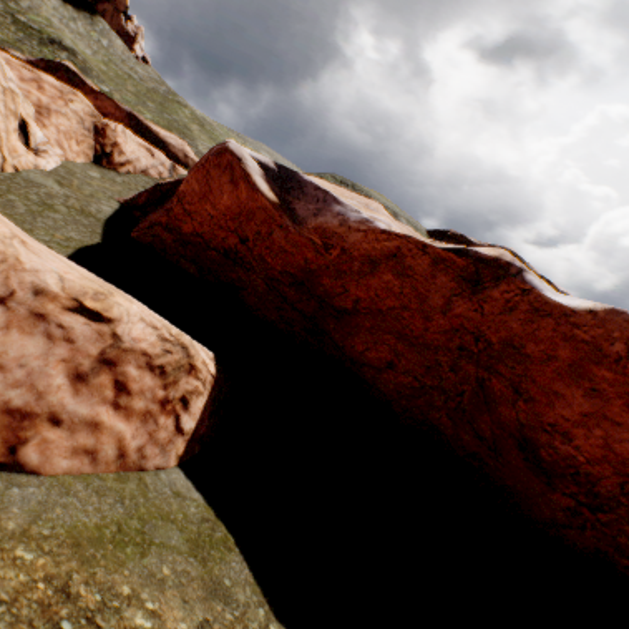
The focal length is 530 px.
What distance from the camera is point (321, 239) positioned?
1814cm

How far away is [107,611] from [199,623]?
1561mm

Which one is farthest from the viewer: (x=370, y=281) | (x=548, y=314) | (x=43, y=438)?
(x=370, y=281)

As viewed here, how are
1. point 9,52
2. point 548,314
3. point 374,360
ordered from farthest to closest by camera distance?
1. point 9,52
2. point 374,360
3. point 548,314

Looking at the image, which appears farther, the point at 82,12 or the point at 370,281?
the point at 82,12

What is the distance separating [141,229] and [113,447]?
44.3ft

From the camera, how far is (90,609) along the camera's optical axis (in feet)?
25.9

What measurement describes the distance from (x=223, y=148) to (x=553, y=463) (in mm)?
14963

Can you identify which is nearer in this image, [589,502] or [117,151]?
[589,502]

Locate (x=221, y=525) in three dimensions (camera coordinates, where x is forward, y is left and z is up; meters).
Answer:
(10.84, 1.93, -4.26)

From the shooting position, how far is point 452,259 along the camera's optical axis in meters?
16.5

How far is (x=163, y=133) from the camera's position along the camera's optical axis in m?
36.1

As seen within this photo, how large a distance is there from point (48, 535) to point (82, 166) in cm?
2314

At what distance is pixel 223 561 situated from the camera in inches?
397

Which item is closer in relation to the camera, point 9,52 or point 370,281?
point 370,281

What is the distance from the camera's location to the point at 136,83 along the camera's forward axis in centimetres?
5537

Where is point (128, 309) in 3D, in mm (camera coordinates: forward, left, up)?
(11995, 4364, 132)

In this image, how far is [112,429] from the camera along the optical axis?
35.1ft

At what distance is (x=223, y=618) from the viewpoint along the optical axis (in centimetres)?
907

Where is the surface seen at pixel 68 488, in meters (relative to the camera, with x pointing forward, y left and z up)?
(9.53, 4.56, -3.21)

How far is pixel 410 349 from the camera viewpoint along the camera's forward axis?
18.4 metres

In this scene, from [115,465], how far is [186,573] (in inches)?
102

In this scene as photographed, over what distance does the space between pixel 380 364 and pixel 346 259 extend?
392 centimetres
